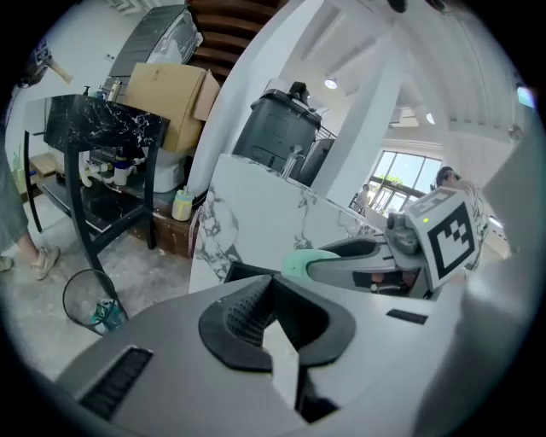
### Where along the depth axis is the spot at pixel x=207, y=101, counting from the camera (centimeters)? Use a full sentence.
The camera is separated from the spot at pixel x=207, y=101 by 54.7 cm.

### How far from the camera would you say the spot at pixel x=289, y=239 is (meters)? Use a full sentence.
The spot at pixel x=289, y=239 lies at roughly 0.277 m from the camera.

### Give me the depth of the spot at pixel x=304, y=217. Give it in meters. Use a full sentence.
Measured from the camera, the spot at pixel x=304, y=217 is 0.258 m away.

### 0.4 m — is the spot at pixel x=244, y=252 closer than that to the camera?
Yes

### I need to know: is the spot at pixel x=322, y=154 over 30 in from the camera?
Yes

